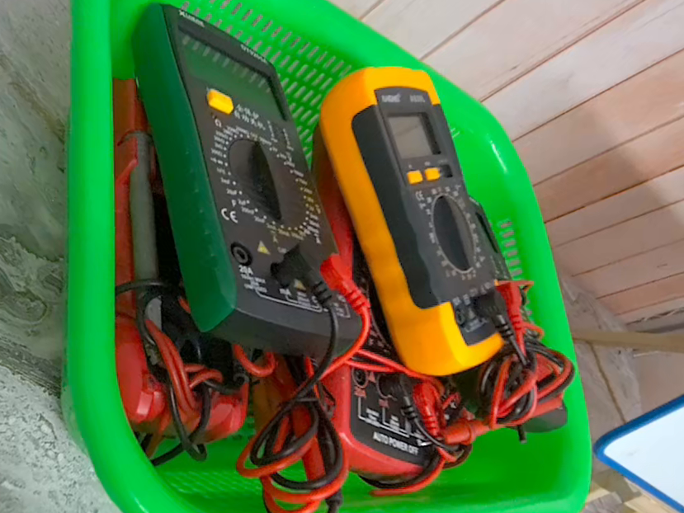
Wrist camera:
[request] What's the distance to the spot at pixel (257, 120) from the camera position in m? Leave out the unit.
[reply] 0.27
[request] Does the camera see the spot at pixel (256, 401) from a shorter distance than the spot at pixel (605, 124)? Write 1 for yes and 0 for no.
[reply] 1
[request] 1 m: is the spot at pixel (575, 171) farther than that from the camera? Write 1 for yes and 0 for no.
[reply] 0
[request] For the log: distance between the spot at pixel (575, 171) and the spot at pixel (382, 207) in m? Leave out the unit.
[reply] 0.45
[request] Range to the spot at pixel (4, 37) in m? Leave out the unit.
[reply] 0.27
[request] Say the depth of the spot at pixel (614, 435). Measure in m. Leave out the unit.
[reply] 0.46
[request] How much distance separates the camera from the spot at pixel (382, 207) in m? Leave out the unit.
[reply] 0.28
